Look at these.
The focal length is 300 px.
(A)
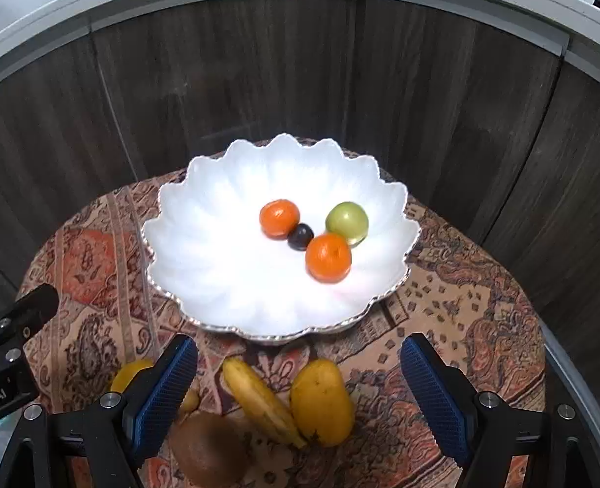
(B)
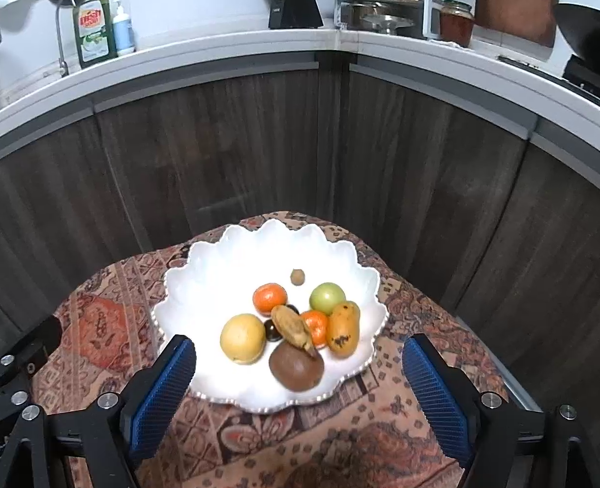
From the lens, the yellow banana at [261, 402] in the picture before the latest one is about 21.8 cm away.
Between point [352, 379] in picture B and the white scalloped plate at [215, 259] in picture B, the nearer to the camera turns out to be point [352, 379] in picture B.
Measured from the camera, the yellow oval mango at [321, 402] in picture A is 21.1 cm away.
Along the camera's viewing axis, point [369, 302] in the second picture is 37.1 cm out.
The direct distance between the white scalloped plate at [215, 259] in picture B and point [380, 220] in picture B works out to 31.7 cm.
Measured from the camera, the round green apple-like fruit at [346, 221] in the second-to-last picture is 32.3 cm away.
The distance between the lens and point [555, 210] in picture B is 25.1 cm.
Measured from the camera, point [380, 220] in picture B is 56.9 cm away.
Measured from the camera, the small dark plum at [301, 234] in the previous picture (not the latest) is 33.3 cm away.
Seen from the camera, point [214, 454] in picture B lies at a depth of 26.4 cm.
